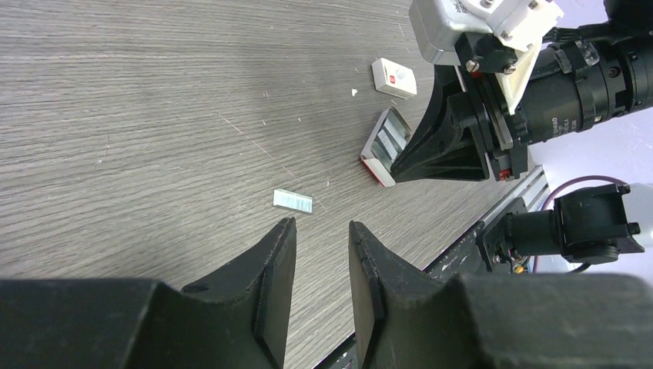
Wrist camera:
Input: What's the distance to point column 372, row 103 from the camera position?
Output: Estimated at 33.6 centimeters.
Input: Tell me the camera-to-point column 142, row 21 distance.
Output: Around 19.7 centimeters.
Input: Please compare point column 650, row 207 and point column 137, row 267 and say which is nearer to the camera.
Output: Pretty sure it's point column 137, row 267.
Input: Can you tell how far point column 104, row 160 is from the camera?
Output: The depth is 17.0 centimeters.
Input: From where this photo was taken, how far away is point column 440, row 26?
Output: Roughly 14.3 centimeters.
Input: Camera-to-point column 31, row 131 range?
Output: It's 15.3 centimeters away.
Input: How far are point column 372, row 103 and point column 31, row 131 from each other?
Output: Approximately 26.6 centimeters.
